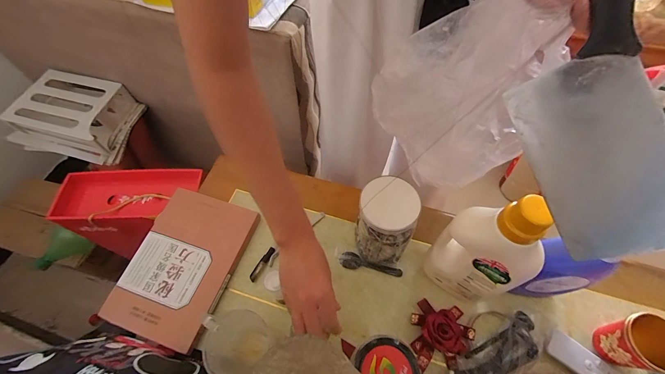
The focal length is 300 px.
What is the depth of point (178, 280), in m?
0.499
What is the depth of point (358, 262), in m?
0.503
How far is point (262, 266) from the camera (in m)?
0.509
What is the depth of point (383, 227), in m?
0.426
